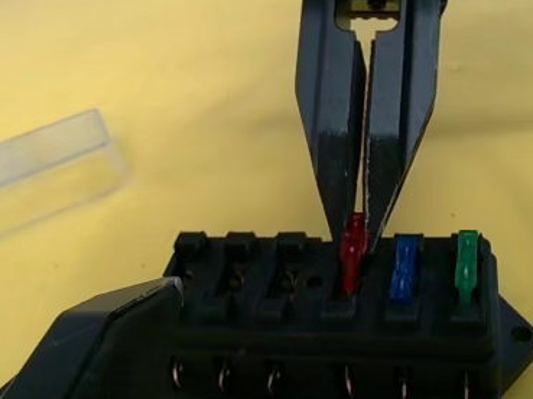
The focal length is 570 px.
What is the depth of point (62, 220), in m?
0.23
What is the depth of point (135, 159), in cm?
24.5
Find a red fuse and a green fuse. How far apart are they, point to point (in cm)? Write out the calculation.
Red fuse: at (353, 246), depth ≈ 14.0 cm
Green fuse: at (468, 239), depth ≈ 13.6 cm
Gap in the image plane ≈ 2.7 cm
Depth gap = 14.0 - 13.6 = 0.4 cm
Total distance = √(gap in the image plane² + depth gap²) = √(2.7² + 0.4²) = 2.7 cm
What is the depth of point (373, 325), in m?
0.13
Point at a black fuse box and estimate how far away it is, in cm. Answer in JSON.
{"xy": [269, 340], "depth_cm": 13.4}
